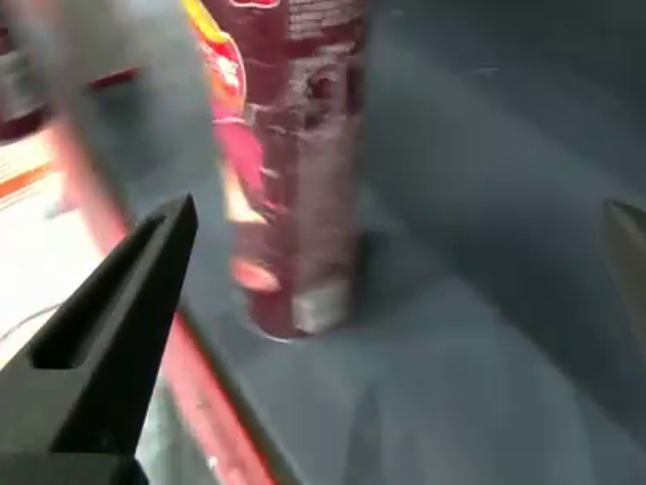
<question>Camera-to-surface at column 584, row 16 range (inches)?</question>
<answer>Roughly 12.8 inches.</answer>
<question>quick check: the standing can located at column 294, row 133 or the surface at column 509, row 276 closer to cam?</question>
<answer>It's the standing can located at column 294, row 133.</answer>
<question>Can you tell how far the surface at column 15, row 378 is from the camera (inches)?</question>
<answer>Its depth is about 3.0 inches.</answer>
